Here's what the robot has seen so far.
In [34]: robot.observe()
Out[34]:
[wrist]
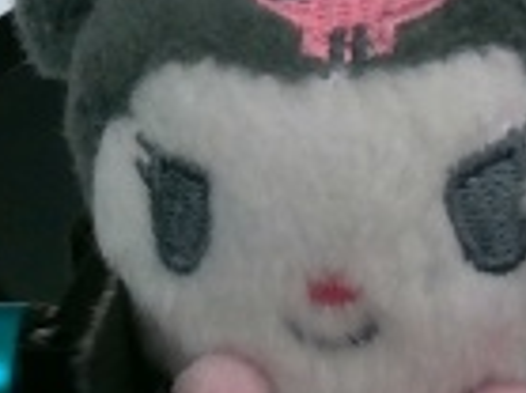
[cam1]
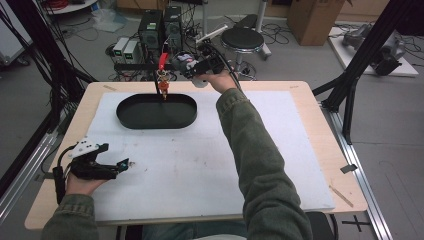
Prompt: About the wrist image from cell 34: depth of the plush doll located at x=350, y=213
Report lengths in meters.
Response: approximately 0.073 m

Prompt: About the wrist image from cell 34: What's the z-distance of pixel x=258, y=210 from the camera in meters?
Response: approximately 0.075 m

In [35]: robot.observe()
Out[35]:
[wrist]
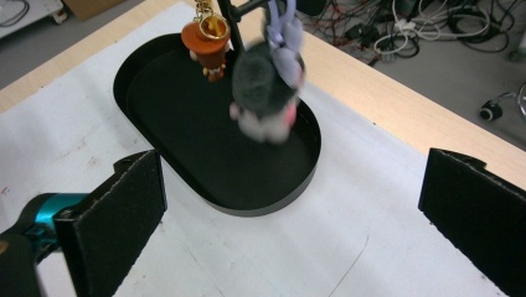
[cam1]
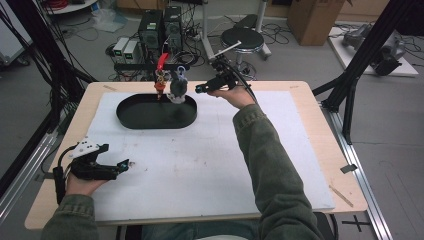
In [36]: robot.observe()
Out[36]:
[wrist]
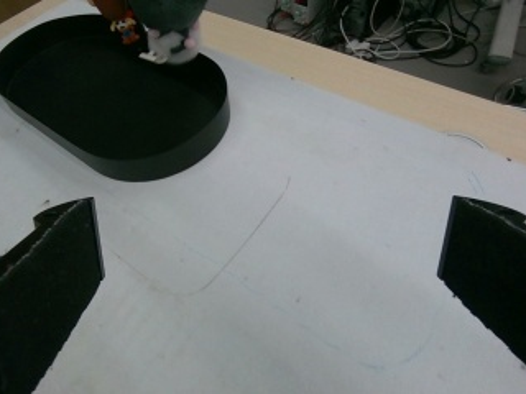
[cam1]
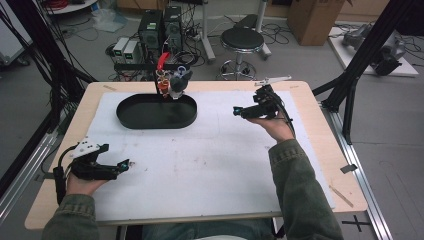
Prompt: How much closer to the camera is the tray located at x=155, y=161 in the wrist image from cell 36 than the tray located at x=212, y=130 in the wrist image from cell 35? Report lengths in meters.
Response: 0.047 m

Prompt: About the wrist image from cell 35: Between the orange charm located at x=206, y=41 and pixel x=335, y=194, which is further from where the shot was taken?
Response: pixel x=335, y=194

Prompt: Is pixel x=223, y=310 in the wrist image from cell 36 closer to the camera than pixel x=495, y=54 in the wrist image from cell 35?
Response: yep

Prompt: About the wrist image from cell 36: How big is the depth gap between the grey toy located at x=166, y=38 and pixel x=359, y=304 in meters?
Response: approximately 0.065 m

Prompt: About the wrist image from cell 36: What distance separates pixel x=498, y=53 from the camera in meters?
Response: approximately 1.331 m

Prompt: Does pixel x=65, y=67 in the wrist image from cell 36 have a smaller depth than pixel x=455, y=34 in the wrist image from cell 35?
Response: yep

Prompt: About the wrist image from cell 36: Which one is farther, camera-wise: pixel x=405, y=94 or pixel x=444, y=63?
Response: pixel x=444, y=63

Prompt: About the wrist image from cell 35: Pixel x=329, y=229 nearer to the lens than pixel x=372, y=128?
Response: yep

